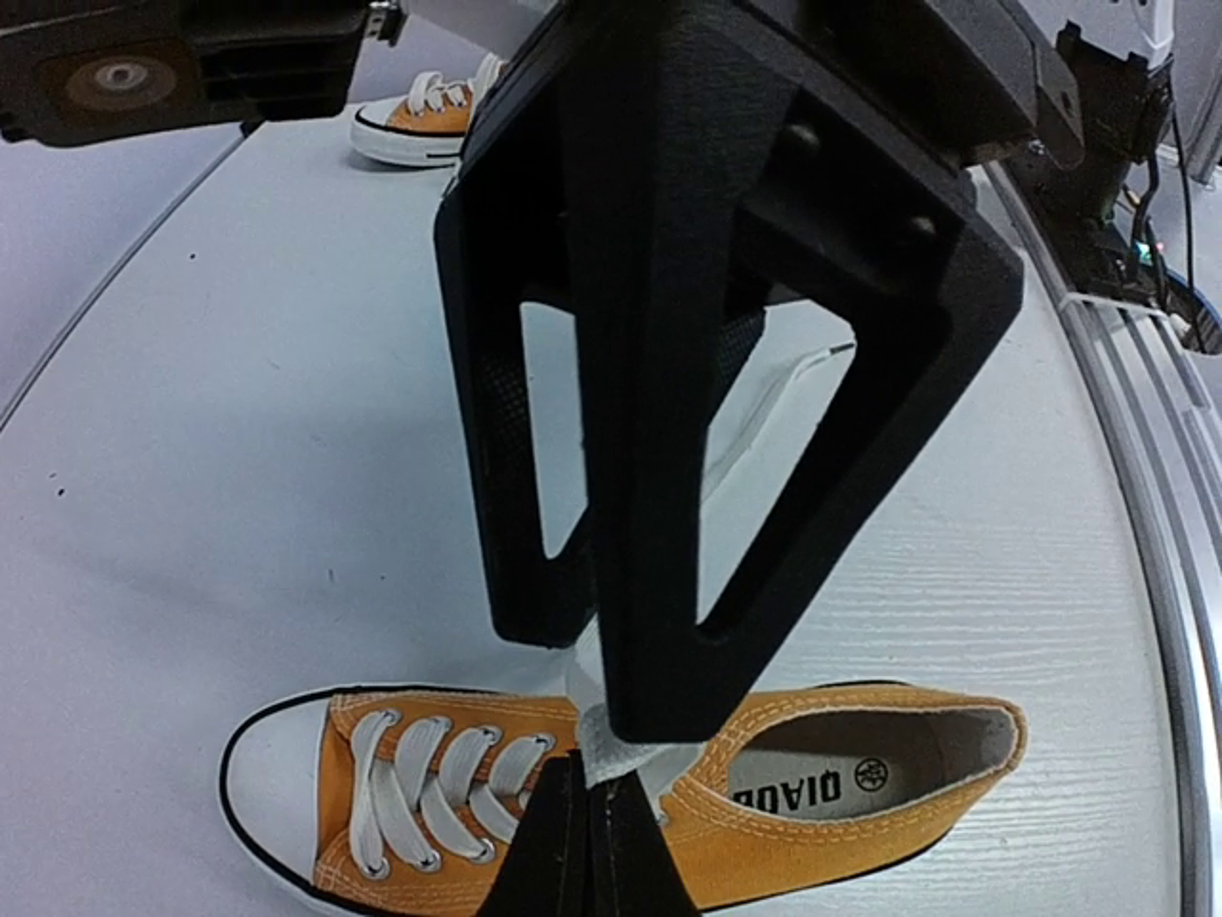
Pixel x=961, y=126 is 8 inches above the table.
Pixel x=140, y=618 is 0 inches above the table.
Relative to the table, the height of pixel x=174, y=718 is 0 inches.
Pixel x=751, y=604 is 6 inches above the table.
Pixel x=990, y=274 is 7 inches above the table.
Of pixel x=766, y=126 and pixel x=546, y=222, pixel x=766, y=126 is higher.
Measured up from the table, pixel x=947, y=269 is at 7 inches.
